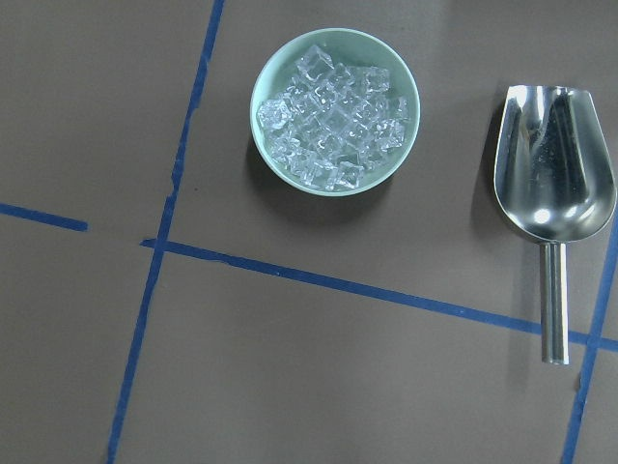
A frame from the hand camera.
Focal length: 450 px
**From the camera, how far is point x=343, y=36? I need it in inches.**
14.3 inches.

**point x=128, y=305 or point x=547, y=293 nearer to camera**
Point x=547, y=293.

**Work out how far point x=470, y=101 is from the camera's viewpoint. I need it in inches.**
16.1 inches.

